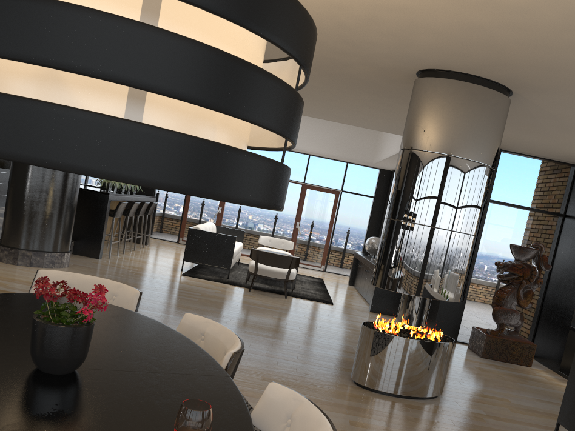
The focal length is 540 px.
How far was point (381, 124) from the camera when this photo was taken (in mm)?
7348

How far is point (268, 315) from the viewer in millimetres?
6789

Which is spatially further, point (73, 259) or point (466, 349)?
point (73, 259)

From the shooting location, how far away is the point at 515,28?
3.33 meters

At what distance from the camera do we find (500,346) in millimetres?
6709

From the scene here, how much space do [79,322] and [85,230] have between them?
732cm

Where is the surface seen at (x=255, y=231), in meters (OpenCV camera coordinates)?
(-0.91, 0.45, 15.01)

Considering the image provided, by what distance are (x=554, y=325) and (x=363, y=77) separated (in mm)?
4344

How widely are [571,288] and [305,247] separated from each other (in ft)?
23.2

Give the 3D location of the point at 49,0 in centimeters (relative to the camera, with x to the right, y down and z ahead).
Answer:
(-23, -21, 54)

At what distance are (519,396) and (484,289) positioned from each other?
2.38m

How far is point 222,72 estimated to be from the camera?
0.61 m

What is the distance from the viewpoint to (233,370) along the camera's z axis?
7.40 ft

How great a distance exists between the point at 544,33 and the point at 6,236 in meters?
6.39

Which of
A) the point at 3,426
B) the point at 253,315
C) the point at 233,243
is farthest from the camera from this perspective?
the point at 233,243

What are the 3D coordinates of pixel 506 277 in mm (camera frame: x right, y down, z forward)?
(2847, 803, 6888)

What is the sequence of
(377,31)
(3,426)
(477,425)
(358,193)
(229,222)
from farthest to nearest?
(229,222) → (358,193) → (477,425) → (377,31) → (3,426)

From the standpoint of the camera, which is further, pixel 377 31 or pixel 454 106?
pixel 454 106

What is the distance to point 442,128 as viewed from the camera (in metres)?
4.40

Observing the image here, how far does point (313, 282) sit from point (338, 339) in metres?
4.55

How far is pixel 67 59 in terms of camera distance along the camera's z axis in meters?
0.55

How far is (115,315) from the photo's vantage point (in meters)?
2.48

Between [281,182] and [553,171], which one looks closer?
[281,182]
